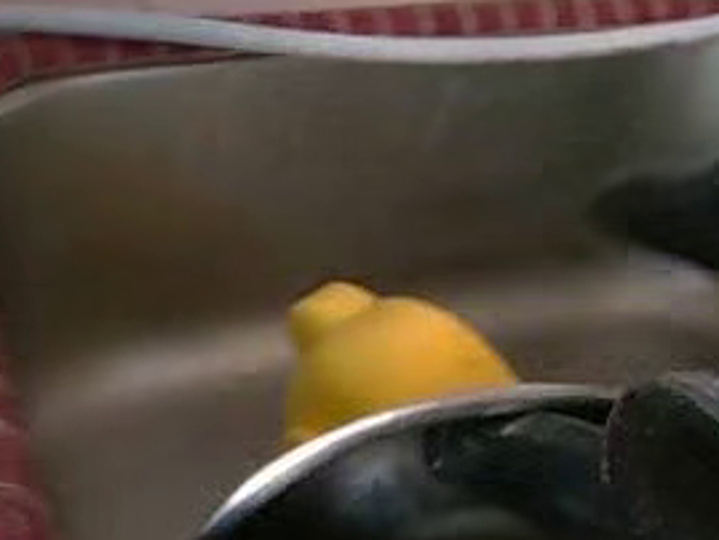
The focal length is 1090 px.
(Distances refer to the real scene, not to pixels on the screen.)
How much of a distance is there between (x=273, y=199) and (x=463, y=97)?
92mm

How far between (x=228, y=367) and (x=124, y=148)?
0.107m

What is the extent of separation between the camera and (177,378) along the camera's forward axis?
17.76 inches

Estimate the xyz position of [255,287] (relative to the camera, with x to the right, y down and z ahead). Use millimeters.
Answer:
(-47, 8, 470)

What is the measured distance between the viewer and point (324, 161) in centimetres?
45.8

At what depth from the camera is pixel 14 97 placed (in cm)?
37.6

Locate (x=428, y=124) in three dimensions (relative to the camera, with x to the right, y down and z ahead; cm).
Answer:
(2.8, -6.1, 47.0)

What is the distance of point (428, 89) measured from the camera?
462mm

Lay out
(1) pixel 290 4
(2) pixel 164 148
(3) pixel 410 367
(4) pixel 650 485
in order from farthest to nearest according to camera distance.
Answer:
(1) pixel 290 4 → (2) pixel 164 148 → (3) pixel 410 367 → (4) pixel 650 485

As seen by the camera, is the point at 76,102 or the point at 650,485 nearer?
the point at 650,485

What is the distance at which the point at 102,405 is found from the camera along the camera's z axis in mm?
428

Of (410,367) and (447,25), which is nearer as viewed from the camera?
(410,367)

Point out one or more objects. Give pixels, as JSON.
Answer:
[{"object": "dark pan", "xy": [386, 533]}]

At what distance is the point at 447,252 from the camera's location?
510mm

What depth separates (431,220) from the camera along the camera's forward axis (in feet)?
1.627

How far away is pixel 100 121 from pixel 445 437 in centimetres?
24.3

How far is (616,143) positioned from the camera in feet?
1.693

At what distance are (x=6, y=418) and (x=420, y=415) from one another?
85 mm
